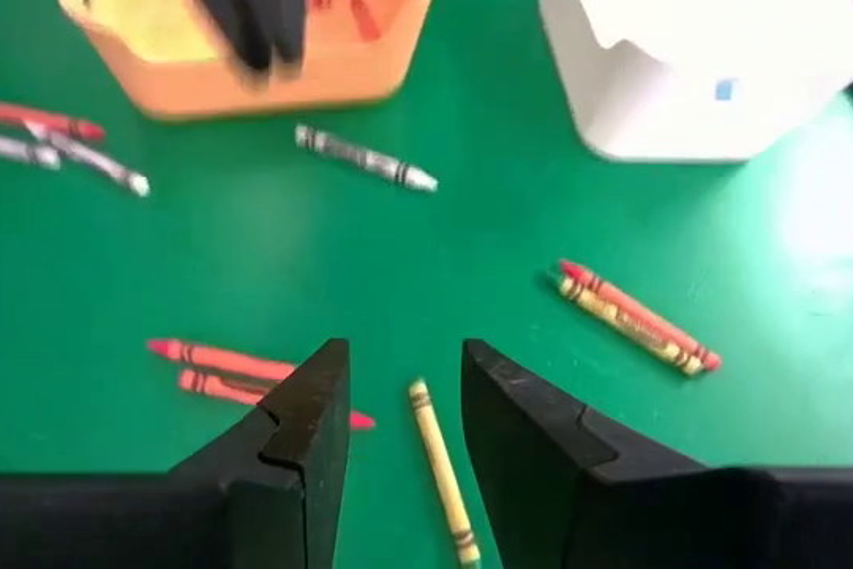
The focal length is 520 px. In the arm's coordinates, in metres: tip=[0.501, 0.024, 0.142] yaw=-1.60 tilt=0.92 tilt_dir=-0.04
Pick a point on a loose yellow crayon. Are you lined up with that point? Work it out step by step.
Loose yellow crayon: pixel (441, 468)
Where the gripper would land if it went straight down: (386, 488)
Offset right in the image ≈ 0.024 m
Offset up in the image ≈ 0.007 m
Image right, in the arm's axes = (cos(yaw), sin(yaw)) = (cos(-1.60), sin(-1.60)) = (-0.029, -1.000)
Image up, in the arm's axes = (-sin(yaw), cos(yaw)) = (1.000, -0.029)
Move = offset right × image right + offset up × image up = 0.024 × (-0.029, -1.000) + 0.007 × (1.000, -0.029) = (0.006, -0.024) m
Goal = tip + move = (0.501, 0.024) + (0.006, -0.024) = (0.507, 0.000) m
Distance to move = √(0.006² + (-0.024)²) = 0.025 m
Lined up (within 0.02 m)? 0.025 ≥ 0.02, so no
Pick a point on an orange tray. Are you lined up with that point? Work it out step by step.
Orange tray: pixel (215, 92)
Where the gripper would land if it went straight down: (386, 488)
Offset right in the image ≈ -0.100 m
Offset up in the image ≈ 0.213 m
Image right, in the arm's axes = (cos(yaw), sin(yaw)) = (cos(-1.60), sin(-1.60)) = (-0.029, -1.000)
Image up, in the arm's axes = (-sin(yaw), cos(yaw)) = (1.000, -0.029)
Move = offset right × image right + offset up × image up = -0.100 × (-0.029, -1.000) + 0.213 × (1.000, -0.029) = (0.216, 0.094) m
Goal = tip + move = (0.501, 0.024) + (0.216, 0.094) = (0.717, 0.118) m
Distance to move = √(0.216² + 0.094²) = 0.236 m
Lined up (within 0.02 m)? 0.236 ≥ 0.02, so no
